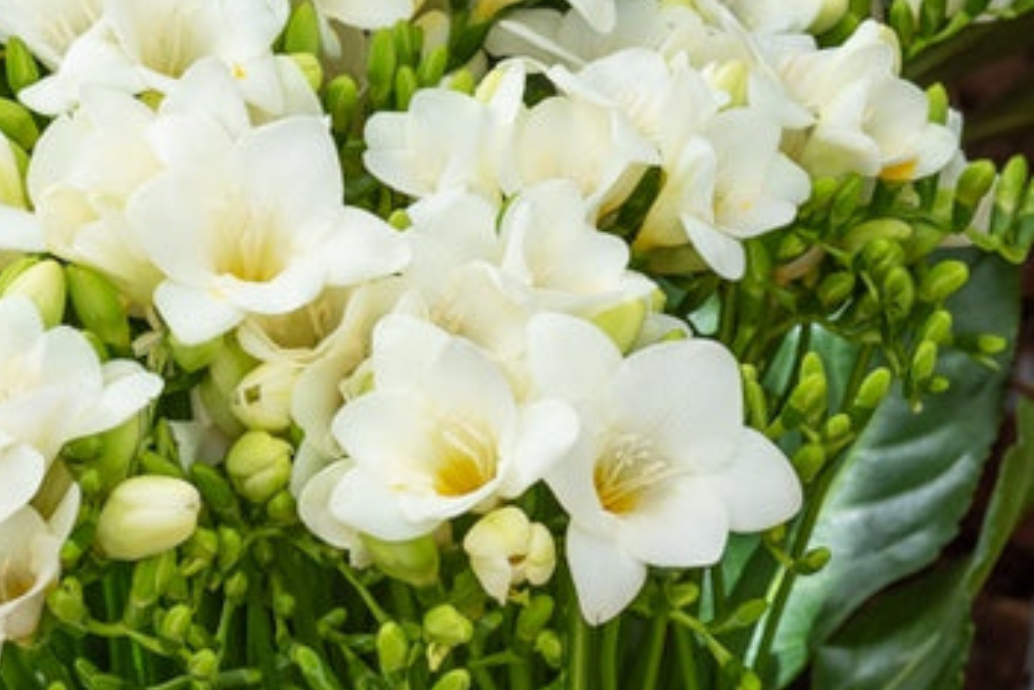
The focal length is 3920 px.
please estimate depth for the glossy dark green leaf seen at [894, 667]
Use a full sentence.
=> The range from the camera to the glossy dark green leaf seen at [894, 667] is 106.7 centimeters.
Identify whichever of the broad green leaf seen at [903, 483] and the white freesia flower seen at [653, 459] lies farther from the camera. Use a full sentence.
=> Comparing the broad green leaf seen at [903, 483] with the white freesia flower seen at [653, 459], the object at greater depth is the broad green leaf.
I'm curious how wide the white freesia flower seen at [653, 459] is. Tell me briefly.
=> The white freesia flower seen at [653, 459] measures 5.5 centimeters across.
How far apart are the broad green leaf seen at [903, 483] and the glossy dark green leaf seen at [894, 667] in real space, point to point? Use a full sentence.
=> The distance of the broad green leaf seen at [903, 483] from the glossy dark green leaf seen at [894, 667] is about 5.7 centimeters.
